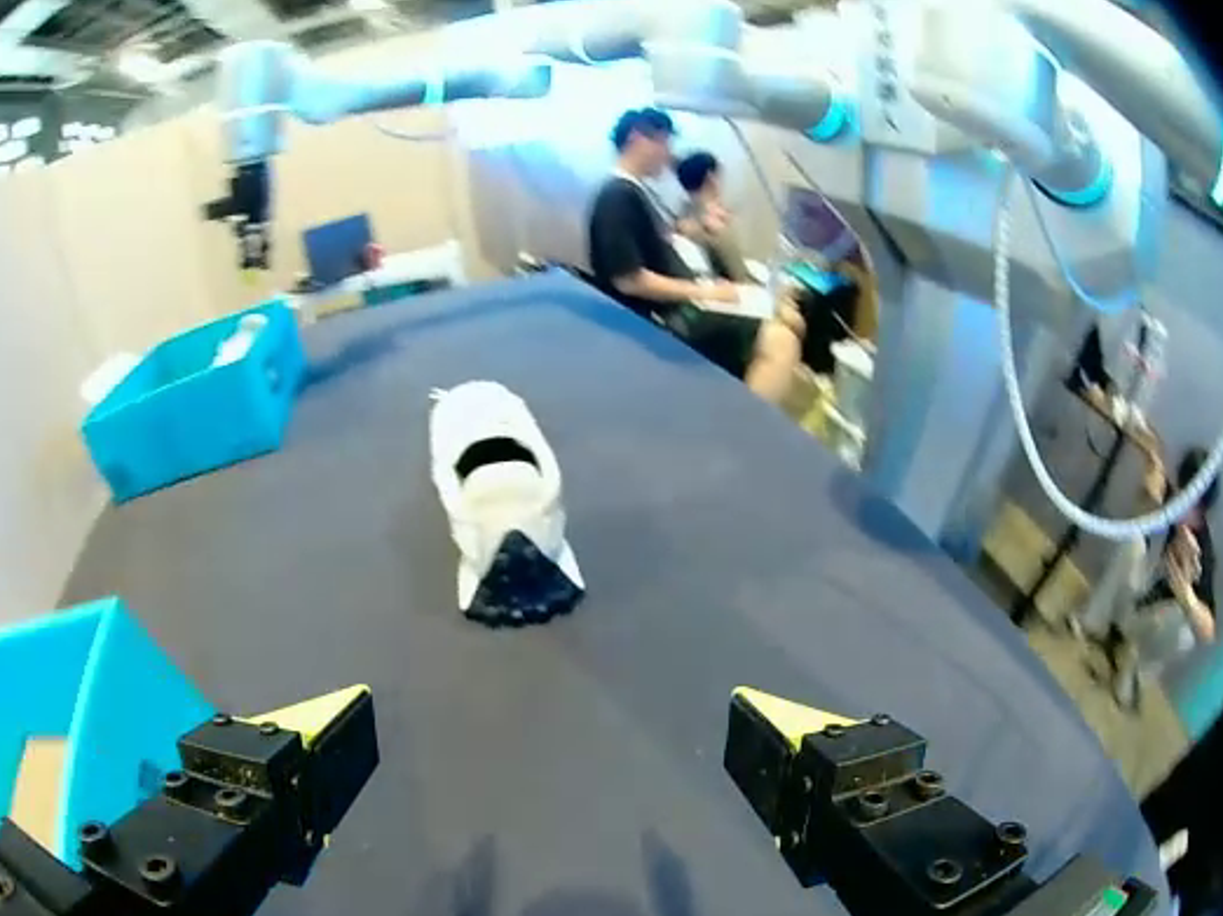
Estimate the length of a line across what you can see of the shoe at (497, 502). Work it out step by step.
True span ≈ 8.1 cm
Endpoints: (446, 514), (560, 489)
Span in the image = √((560 - 446)² + (514 - 489)²) = 117 px
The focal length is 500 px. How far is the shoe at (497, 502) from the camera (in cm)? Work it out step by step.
Distance from the camera = focal length · true span / span in the image = 500 · 8.1 / 117 = 34.6 cm
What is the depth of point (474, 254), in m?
2.310
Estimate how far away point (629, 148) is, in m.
1.336
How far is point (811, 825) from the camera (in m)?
0.063
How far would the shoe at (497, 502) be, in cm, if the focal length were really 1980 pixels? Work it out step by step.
Distance from the camera = focal length · true span / span in the image = 1980 · 8.1 / 117 = 137.1 cm
